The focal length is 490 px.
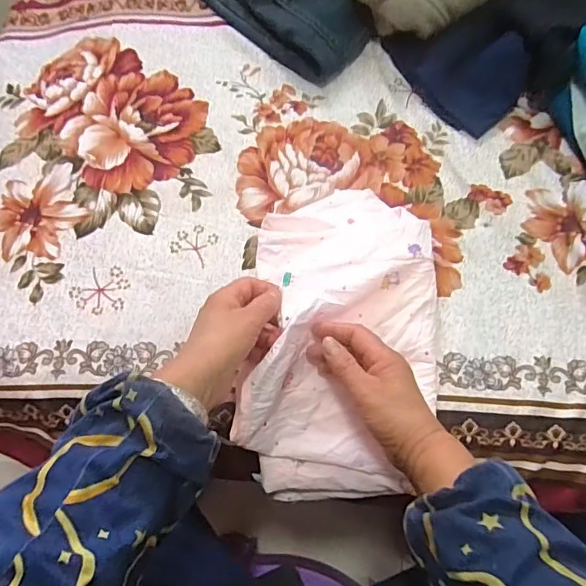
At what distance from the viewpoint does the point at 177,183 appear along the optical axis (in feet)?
1.859

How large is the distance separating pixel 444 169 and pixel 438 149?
0.030 m

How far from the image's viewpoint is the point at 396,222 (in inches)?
19.97

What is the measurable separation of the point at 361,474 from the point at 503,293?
239 mm

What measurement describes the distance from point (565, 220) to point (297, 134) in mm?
315

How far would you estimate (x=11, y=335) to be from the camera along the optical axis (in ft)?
1.679

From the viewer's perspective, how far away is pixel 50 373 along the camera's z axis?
0.499 meters

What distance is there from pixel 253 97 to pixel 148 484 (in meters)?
0.472

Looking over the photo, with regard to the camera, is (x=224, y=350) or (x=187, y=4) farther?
(x=187, y=4)

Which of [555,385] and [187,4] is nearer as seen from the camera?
[555,385]

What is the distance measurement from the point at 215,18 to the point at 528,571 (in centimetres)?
68.4

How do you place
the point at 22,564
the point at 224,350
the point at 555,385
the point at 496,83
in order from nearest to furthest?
the point at 22,564, the point at 224,350, the point at 555,385, the point at 496,83

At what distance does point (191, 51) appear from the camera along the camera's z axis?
636 millimetres

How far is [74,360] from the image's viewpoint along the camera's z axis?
0.501 m

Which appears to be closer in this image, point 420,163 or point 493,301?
point 493,301

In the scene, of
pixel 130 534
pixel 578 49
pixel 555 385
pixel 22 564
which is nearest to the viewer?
pixel 22 564

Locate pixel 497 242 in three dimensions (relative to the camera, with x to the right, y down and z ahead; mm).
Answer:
(222, -55, 529)

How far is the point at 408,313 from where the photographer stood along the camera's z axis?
47.9 centimetres

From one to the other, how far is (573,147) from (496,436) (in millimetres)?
350

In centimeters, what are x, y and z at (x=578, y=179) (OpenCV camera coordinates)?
(32.7, -13.0, 55.7)

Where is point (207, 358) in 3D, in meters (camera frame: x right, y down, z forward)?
(-0.064, 0.049, 0.374)

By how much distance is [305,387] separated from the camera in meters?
0.456

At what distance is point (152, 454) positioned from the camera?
1.069ft
